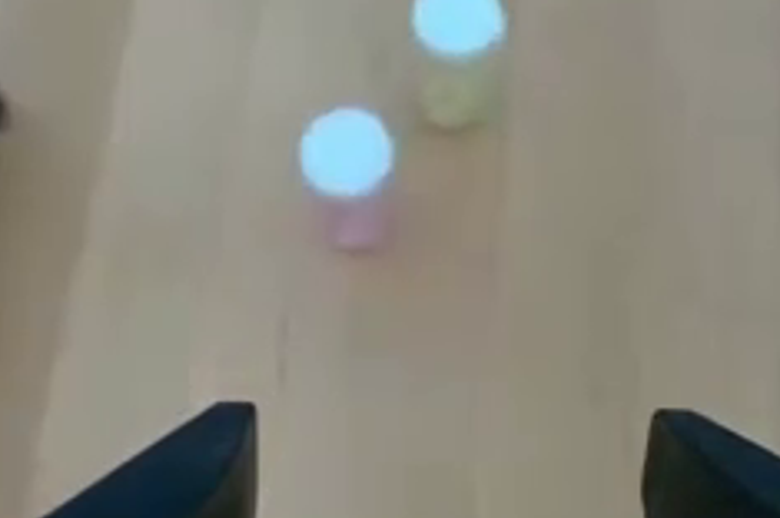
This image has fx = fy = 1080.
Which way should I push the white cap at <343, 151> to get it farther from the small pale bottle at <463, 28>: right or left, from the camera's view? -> left
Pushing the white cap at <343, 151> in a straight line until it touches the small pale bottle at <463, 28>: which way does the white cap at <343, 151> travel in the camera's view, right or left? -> right
